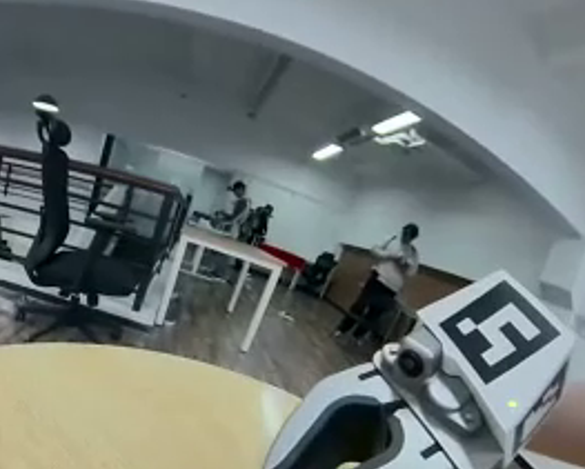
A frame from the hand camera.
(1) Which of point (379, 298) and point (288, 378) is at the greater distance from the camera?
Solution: point (379, 298)
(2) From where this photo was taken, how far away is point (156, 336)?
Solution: 6.8 ft
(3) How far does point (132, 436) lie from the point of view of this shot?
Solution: 0.6 ft
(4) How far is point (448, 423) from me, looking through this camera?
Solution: 0.6 ft
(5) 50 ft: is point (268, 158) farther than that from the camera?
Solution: no
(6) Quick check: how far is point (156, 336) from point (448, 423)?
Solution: 7.3 ft
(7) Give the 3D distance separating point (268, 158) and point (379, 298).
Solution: 10.8 ft
